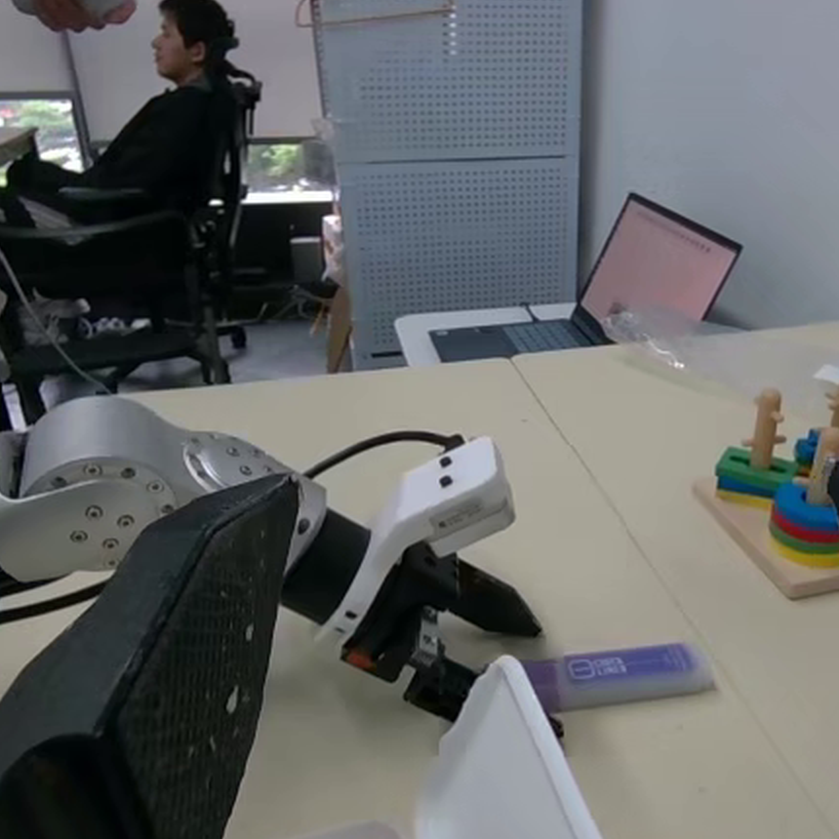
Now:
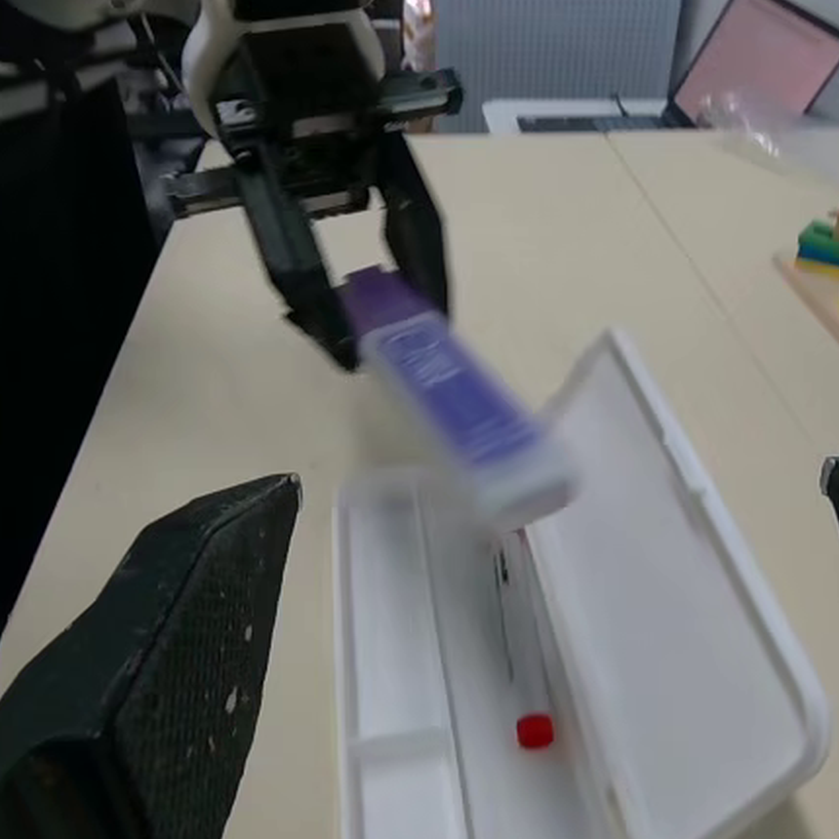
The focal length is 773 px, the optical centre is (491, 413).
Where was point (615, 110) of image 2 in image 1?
[525, 316]
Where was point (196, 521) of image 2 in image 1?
on the gripper
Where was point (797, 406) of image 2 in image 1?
[740, 678]
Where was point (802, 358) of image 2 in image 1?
[738, 610]
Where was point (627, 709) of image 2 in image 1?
out of view
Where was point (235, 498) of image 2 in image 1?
on the gripper
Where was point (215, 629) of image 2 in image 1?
on the gripper
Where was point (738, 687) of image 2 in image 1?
out of view
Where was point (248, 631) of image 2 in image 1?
on the gripper
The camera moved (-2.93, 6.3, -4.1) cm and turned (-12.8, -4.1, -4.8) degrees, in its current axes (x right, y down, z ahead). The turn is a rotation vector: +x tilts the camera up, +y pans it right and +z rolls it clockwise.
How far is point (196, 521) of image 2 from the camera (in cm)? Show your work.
Match in image 1: it moves with the camera, so can't triangulate
Estimated depth ~ 7.8 cm
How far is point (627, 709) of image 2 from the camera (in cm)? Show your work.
Match in image 1: out of view, so can't triangulate
Estimated depth ~ 26.5 cm
